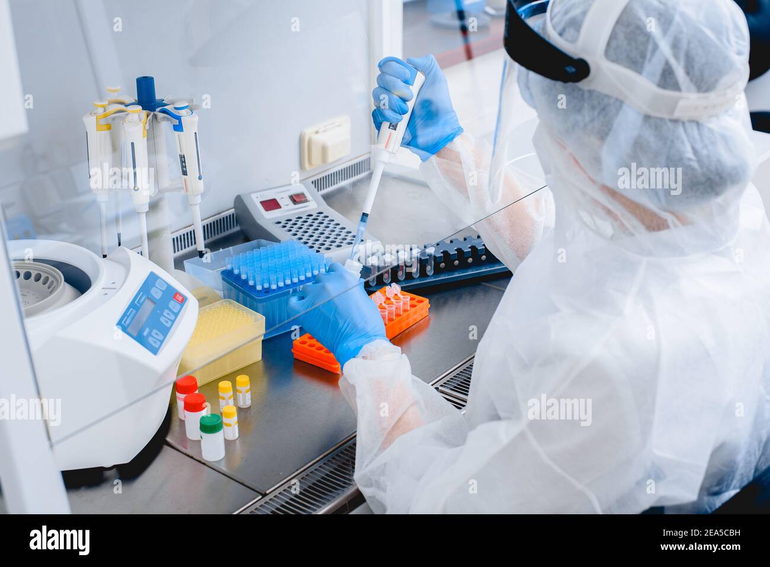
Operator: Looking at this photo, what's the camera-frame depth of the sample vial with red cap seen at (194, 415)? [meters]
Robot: 1.242m
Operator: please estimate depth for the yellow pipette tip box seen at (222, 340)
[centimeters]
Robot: 126.0cm
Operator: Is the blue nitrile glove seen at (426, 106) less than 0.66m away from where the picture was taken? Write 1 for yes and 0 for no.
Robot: 0
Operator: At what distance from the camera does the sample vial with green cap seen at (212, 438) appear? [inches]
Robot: 47.9in
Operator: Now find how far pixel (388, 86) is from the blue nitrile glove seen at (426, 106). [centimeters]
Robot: 6.3cm
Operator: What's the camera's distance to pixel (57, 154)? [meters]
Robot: 1.234m
